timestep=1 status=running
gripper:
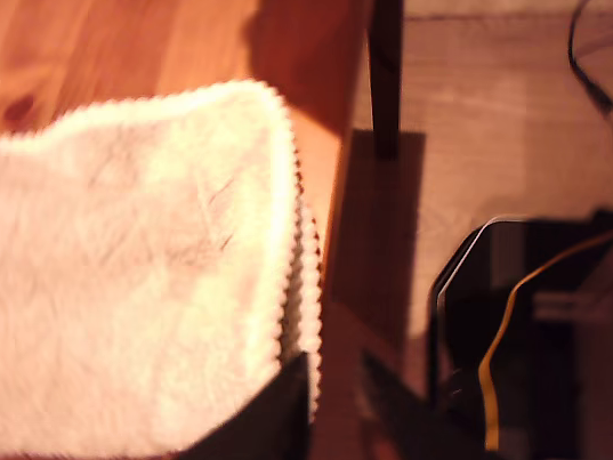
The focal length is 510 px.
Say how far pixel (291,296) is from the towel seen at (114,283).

Best guess: 75 mm.

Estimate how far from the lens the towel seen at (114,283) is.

Roughly 206 mm.

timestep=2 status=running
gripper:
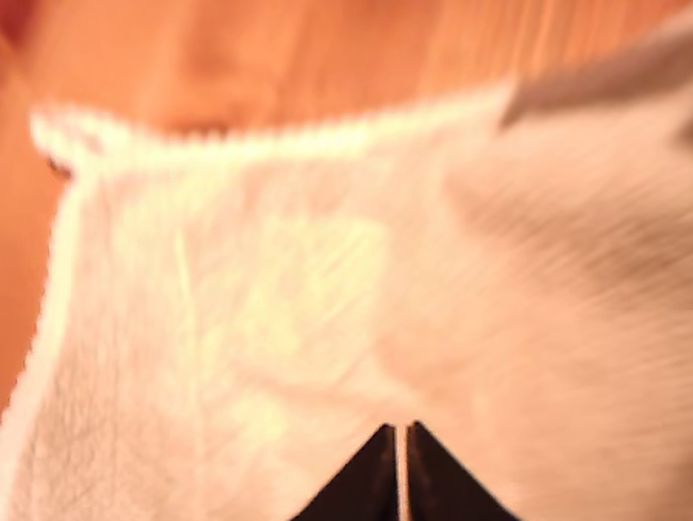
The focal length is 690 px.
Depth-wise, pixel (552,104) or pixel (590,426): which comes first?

Going with pixel (590,426).

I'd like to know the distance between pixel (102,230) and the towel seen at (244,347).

About 63 mm apart.

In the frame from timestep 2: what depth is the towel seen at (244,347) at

The depth is 221 mm.

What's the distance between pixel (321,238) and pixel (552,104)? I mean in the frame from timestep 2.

I'd say 89 mm.

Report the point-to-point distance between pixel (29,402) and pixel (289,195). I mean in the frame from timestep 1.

~127 mm

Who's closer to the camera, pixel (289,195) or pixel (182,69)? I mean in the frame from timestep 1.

Going with pixel (289,195).

